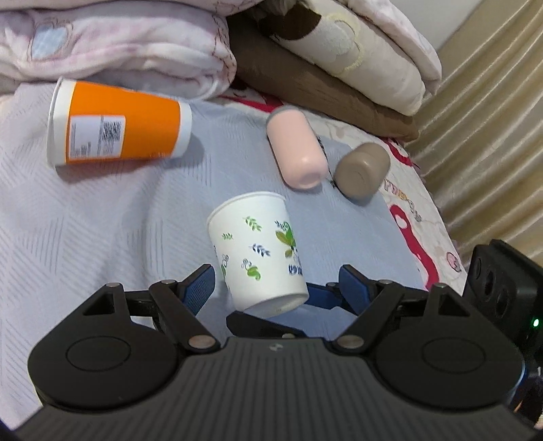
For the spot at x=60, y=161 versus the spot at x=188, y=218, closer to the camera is the spot at x=60, y=161.
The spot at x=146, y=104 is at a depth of 189 mm.
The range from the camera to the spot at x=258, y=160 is 328 mm.
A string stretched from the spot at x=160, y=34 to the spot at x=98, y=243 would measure 244 mm.
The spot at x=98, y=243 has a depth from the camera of 166 mm.
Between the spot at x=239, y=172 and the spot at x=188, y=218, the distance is 95 mm.
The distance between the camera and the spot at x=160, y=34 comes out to 226 mm.
